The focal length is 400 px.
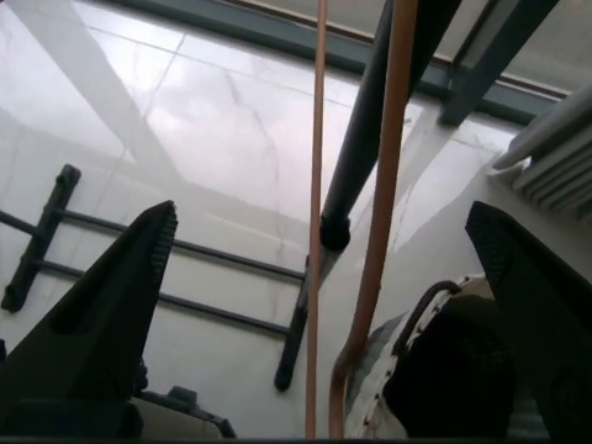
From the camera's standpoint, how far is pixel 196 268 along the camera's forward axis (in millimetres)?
1033

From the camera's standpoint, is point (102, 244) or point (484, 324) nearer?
point (484, 324)

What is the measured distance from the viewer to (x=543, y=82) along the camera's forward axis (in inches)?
41.76

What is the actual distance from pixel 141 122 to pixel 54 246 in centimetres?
40.8

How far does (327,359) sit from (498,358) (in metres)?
0.39

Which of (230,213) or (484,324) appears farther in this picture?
(230,213)

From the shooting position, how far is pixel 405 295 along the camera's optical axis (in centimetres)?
102.7

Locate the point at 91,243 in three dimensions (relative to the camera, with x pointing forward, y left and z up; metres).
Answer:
(1.044, 0.541, -0.057)

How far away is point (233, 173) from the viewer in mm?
1092

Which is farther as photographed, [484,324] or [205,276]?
[205,276]

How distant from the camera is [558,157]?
922 millimetres

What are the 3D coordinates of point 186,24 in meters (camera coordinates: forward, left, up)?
(1.188, 0.328, 0.596)

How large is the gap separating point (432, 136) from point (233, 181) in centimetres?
56.6

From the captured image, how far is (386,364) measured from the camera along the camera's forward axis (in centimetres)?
57.7

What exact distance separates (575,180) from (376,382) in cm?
75.0

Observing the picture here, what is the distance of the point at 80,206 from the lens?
1066 mm

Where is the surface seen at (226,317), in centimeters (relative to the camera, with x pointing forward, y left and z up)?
(99.7, 17.4, -23.9)

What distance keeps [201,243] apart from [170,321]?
211 millimetres

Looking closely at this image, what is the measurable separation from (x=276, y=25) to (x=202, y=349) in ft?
2.98

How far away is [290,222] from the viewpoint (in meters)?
1.06

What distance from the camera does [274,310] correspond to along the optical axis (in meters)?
1.01
